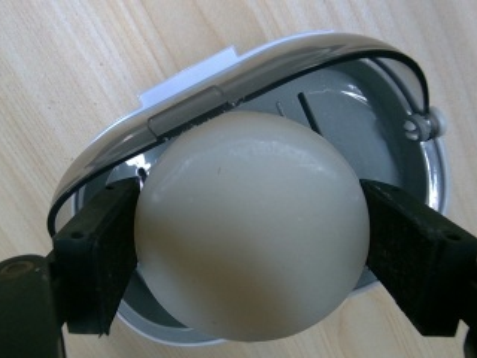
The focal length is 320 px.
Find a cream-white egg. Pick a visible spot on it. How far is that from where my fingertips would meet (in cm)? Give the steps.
Where the fingertips would meet: pixel (245, 203), depth ≈ 11.2 cm
Cream-white egg: pixel (251, 224), depth ≈ 7.5 cm
Ahead = object depth - fingertip depth = 7.5 - 11.2 = -3.7 cm
Right of the fingertips ≈ -0.2 cm
Down from the fingertips ≈ 0.2 cm
Straight-line distance = √(ahead² + right² + down²) = √((-3.7)² + (-0.2)² + 0.2²) = 3.7 cm
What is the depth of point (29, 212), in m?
0.17
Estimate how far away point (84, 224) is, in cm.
7.1
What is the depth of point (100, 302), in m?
0.07
